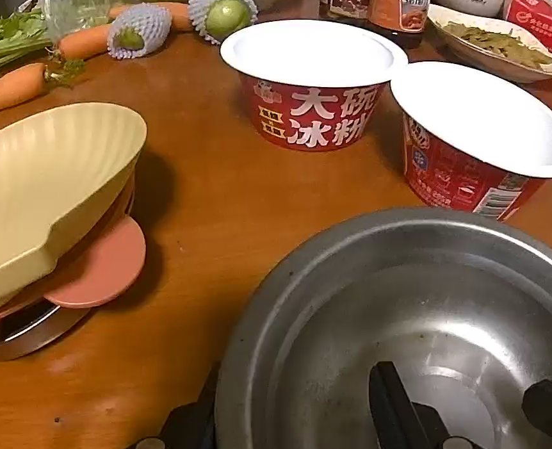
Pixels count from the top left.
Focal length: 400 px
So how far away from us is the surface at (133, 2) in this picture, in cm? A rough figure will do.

35 cm

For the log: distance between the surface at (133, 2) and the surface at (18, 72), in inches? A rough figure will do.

6 in

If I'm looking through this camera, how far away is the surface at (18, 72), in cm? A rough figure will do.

28 cm

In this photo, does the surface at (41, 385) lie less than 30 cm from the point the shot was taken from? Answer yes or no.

yes

